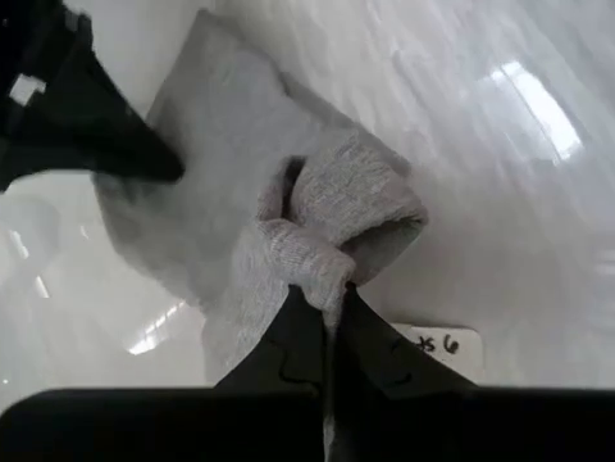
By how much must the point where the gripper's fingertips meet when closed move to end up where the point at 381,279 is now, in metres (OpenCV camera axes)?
(0.028, 0.002, 0.070)

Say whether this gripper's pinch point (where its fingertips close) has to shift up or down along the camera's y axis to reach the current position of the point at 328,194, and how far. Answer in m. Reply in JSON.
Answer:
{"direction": "up", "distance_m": 0.029}

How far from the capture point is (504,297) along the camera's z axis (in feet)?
0.530

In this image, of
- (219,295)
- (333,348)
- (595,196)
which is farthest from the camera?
(219,295)

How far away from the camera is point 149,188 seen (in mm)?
220

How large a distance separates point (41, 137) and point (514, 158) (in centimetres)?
18.4

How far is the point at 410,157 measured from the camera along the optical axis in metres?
0.173

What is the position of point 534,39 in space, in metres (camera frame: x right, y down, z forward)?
(0.082, -0.069, 0.154)

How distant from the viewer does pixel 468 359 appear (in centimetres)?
16.7

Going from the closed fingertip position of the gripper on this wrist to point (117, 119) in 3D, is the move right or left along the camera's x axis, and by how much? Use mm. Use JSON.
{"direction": "left", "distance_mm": 86}

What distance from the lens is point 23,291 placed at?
0.281 meters

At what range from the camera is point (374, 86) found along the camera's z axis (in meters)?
0.177

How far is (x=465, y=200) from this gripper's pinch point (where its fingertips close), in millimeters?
86

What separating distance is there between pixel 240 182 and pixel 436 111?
9.3cm

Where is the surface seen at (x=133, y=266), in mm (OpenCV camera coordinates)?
(-102, 21, 235)

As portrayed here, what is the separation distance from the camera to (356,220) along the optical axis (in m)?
0.113

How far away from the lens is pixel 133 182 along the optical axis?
0.735 feet

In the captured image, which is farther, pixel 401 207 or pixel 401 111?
pixel 401 111

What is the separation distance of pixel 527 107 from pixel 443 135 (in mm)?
30

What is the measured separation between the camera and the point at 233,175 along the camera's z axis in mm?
200

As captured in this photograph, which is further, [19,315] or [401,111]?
[19,315]

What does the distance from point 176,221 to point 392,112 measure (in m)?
0.121

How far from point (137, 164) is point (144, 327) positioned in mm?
100

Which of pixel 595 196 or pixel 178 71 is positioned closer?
pixel 595 196

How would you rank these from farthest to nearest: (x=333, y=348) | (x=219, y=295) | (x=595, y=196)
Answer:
(x=219, y=295), (x=595, y=196), (x=333, y=348)

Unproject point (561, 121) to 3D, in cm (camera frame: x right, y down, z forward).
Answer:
(9.0, -3.9, 15.2)

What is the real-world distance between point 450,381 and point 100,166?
17.2 cm
